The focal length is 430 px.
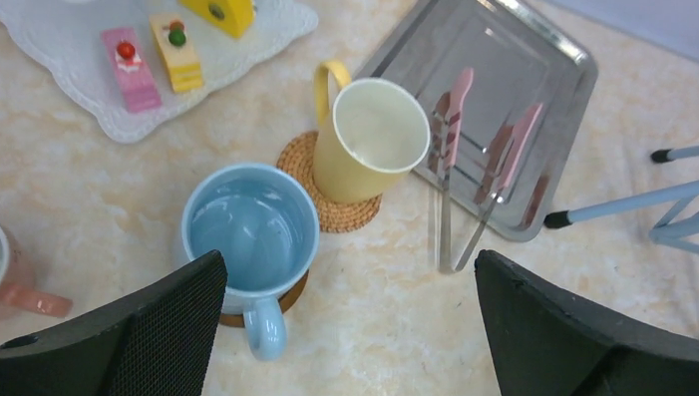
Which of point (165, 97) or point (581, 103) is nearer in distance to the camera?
point (165, 97)

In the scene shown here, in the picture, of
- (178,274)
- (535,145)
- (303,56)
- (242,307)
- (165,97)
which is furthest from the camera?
(535,145)

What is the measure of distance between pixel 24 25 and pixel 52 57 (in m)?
0.038

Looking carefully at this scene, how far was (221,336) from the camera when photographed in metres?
0.343

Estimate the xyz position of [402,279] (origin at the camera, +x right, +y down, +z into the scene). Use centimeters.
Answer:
(5.0, 7.8, 41.0)

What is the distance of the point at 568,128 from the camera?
0.556 metres

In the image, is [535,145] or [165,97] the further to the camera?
[535,145]

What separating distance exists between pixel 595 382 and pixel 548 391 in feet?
0.066

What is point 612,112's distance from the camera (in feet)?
1.976

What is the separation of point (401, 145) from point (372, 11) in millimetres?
238

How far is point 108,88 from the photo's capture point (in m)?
0.380

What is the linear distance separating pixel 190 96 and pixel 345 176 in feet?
0.551

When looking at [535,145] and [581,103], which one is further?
[581,103]

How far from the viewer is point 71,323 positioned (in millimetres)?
84

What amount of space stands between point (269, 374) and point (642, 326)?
1.009 feet

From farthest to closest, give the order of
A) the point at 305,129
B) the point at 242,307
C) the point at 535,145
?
the point at 535,145 → the point at 305,129 → the point at 242,307

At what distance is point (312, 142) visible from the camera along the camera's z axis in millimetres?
427

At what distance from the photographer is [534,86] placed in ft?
1.868

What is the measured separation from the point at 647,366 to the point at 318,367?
323mm

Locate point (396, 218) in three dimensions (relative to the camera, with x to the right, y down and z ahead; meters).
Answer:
(0.047, 0.021, 0.432)

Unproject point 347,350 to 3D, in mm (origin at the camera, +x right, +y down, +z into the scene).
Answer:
(-2, 132, 370)

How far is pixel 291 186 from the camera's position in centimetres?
30.7

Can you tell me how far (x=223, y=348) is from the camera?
34.0 centimetres
